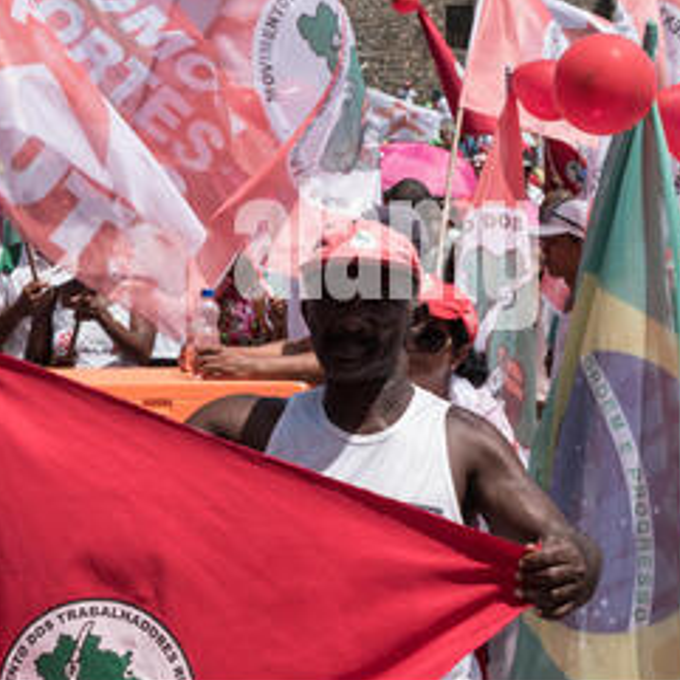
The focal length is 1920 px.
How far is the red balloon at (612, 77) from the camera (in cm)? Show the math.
Edge pixels: (554, 84), (658, 84)
Real size: about 25.3 cm
Size in the image = 658 - 554 = 104 px
Distance = focal length * real size / size in the image = 1920 * 25.3 / 104 = 467.1 cm
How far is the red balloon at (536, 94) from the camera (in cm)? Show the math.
Edge pixels: (538, 59), (538, 120)
Real size: about 21.8 cm
Size in the image = 120 - 59 = 61 px
Distance = focal length * real size / size in the image = 1920 * 21.8 / 61 = 686.2 cm
